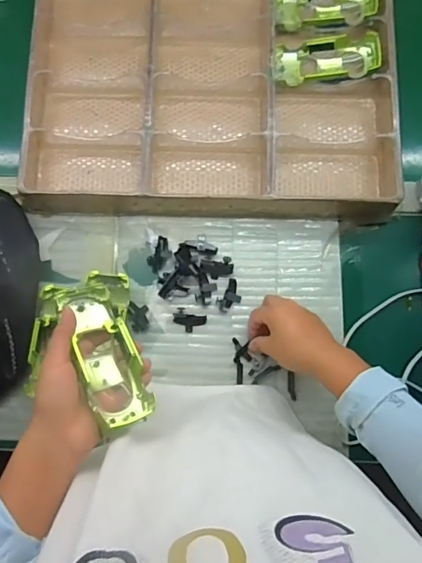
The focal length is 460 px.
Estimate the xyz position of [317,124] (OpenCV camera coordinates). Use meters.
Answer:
(0.136, -0.204, 0.615)

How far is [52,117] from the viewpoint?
0.589 meters

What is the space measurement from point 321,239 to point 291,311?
121 millimetres

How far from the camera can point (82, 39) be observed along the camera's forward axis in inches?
23.94

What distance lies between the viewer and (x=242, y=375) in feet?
1.834

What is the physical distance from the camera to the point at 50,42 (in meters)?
0.602

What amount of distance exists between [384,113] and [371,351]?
30.5cm

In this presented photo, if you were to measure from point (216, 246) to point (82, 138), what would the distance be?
0.223 metres

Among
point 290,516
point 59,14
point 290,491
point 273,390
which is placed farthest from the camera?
point 59,14

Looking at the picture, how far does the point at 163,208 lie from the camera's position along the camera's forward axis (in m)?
0.568

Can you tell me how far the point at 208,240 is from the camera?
0.583 metres

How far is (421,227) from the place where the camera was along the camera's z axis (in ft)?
1.997

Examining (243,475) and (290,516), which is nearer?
(290,516)

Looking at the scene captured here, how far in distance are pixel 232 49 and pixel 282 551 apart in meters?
0.594

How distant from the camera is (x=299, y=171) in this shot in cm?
60.6

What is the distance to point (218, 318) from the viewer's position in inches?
22.51

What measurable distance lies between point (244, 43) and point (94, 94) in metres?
0.211

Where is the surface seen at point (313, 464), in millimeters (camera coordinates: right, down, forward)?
(73, 132, 342)

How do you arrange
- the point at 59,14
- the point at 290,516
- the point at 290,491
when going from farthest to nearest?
the point at 59,14 > the point at 290,491 > the point at 290,516

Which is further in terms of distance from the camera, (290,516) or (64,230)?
(64,230)

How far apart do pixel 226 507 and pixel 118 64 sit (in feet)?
1.833

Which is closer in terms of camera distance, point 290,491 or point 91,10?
point 290,491

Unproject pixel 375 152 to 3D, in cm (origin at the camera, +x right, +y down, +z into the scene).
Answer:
(20.7, -16.5, 61.0)
